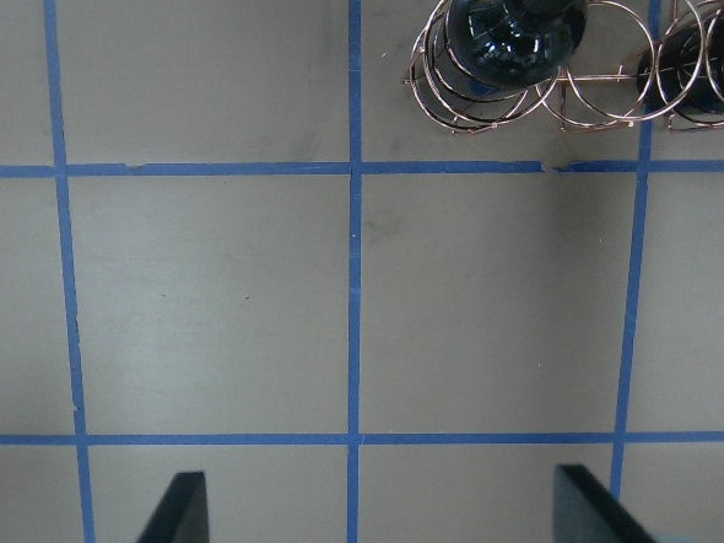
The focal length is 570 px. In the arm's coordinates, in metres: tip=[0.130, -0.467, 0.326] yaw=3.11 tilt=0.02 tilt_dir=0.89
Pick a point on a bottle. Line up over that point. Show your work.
Bottle: pixel (516, 28)
Spot straight below the gripper: (355, 296)
Error right in the picture: about 0.078 m
Error up in the picture: about 0.162 m
Picture right, in the arm's axes = (cos(yaw), sin(yaw)) = (cos(3.11), sin(3.11)) = (-1.000, 0.032)
Picture up, in the arm's axes = (-sin(yaw), cos(yaw)) = (-0.032, -1.000)
Move = error right * picture right + error up * picture up = 0.078 * (-1.000, 0.032) + 0.162 * (-0.032, -1.000) = (-0.083, -0.160) m
Goal = tip + move = (0.130, -0.467) + (-0.083, -0.160) = (0.047, -0.627) m
Distance to move = sqrt((-0.083)^2 + (-0.160)^2) = 0.180 m
Lined up already (within 0.02 m)? 0.180 >= 0.02, so no
